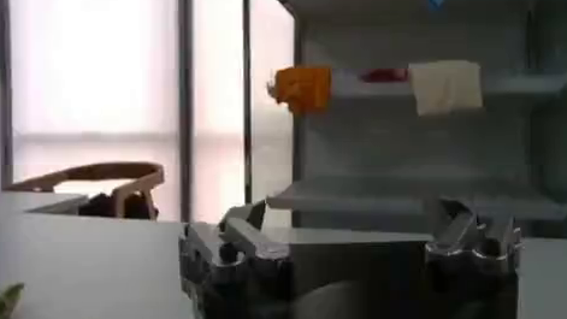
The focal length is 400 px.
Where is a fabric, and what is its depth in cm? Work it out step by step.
Pixel: (446, 82)
Edge pixels: (413, 90), (480, 83)
Apparent size = sqrt((480 - 413)^2 + (90 - 83)^2) = 67 px
Actual size: about 19.4 cm
Depth = focal length * actual size / apparent size = 400 * 19.4 / 67 = 115.8 cm
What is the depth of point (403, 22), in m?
1.60
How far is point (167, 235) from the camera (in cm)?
69.0
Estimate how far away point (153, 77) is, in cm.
211.8
